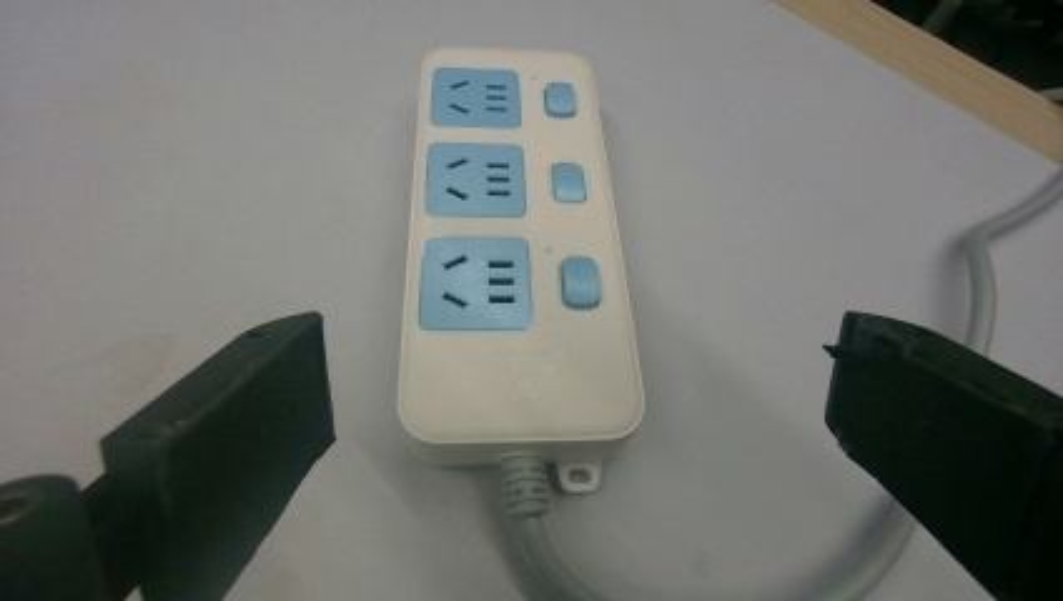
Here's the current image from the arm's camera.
What does the power strip measure across in cm? No need to be exact.
7
From where this photo was taken, how far away is the power strip in cm? No need to be exact.
16
